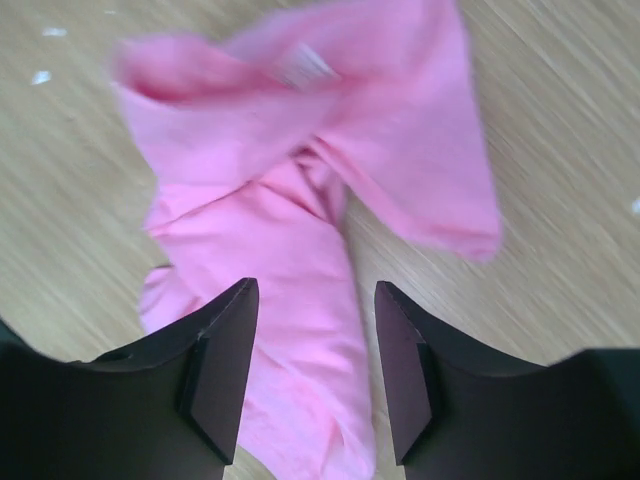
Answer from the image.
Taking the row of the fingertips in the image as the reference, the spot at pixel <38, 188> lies above it.
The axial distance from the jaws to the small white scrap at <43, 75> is 10.5 inches.
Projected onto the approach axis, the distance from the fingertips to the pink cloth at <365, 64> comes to 8.5 inches.
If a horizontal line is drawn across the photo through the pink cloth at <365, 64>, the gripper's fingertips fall below it.
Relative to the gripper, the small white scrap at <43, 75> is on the left.
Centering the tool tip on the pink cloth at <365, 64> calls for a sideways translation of 1.4 inches to the right.
